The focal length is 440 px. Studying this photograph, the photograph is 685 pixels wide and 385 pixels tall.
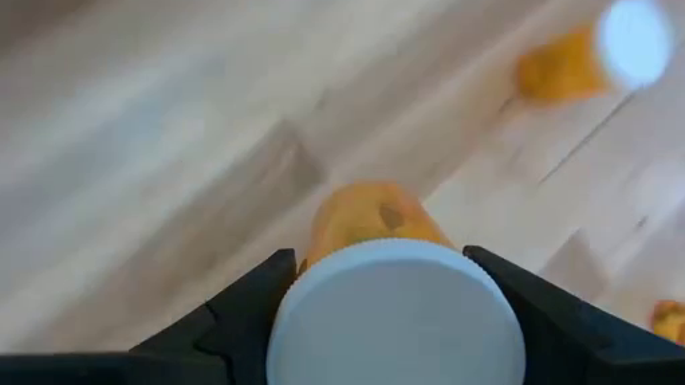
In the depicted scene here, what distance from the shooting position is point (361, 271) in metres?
0.072

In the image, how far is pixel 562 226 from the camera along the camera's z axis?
0.957ft

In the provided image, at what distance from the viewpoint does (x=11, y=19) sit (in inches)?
7.67

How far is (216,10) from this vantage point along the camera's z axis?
0.224 m

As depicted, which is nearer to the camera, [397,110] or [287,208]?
[287,208]

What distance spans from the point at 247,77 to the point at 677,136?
1.048 feet

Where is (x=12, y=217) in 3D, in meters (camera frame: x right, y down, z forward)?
(-0.150, 0.012, 0.193)

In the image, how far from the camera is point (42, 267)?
0.645 feet

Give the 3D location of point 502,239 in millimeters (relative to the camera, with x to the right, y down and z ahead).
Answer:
(102, 30, 278)

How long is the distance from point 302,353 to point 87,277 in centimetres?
17.3

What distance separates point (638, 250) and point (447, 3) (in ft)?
0.725

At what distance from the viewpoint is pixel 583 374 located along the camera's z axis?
0.060m

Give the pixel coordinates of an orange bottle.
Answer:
[366,222]

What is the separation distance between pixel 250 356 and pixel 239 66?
0.188 metres

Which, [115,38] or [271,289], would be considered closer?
[271,289]

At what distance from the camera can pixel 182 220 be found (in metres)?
0.217

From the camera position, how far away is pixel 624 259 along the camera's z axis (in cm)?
30.7

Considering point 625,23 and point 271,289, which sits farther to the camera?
point 625,23
